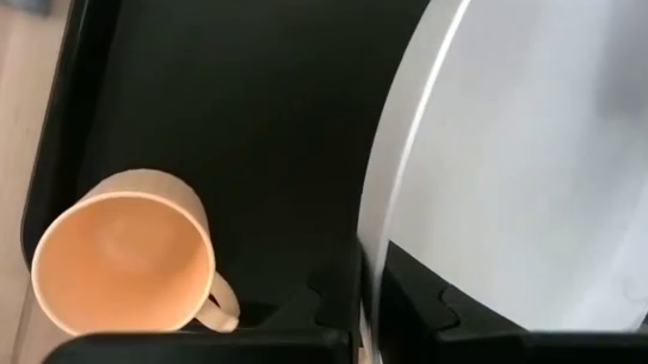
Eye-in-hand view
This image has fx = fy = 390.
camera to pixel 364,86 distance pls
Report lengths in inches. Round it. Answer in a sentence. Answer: Measured from the camera, pixel 364,86 is 13 in away.
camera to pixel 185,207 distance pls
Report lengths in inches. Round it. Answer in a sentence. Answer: Measured from the camera, pixel 185,207 is 9 in away.
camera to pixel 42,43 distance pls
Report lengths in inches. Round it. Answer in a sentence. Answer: Measured from the camera, pixel 42,43 is 10 in away.
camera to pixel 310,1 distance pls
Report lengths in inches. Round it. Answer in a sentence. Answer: Measured from the camera, pixel 310,1 is 12 in away.
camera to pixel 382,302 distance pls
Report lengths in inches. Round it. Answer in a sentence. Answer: Measured from the camera, pixel 382,302 is 3 in away.
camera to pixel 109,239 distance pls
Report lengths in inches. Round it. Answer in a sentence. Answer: Measured from the camera, pixel 109,239 is 11 in away.
